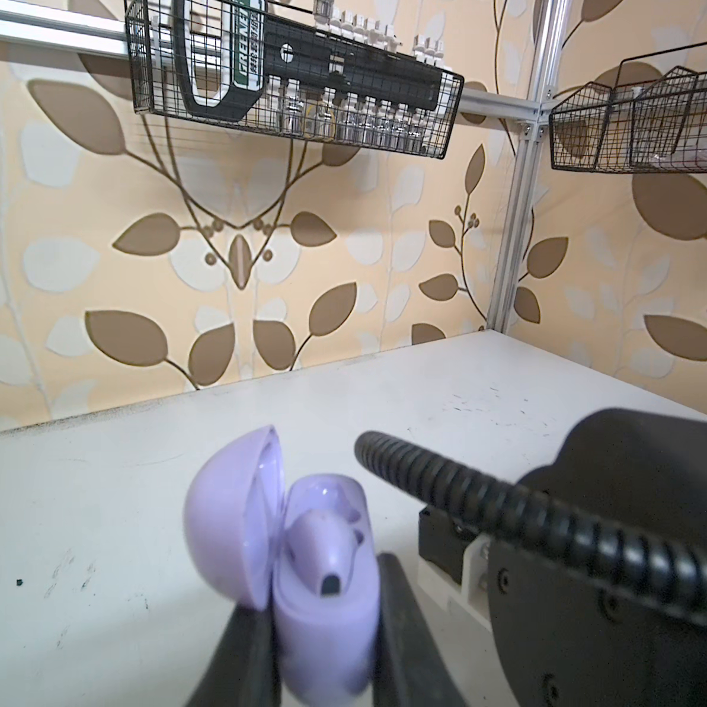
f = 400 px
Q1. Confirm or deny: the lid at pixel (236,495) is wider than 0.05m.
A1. no

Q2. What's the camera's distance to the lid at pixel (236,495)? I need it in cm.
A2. 7.8cm

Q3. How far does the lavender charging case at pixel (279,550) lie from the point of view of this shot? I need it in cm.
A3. 8.0cm

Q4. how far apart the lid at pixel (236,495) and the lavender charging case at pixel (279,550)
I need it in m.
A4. 0.014m

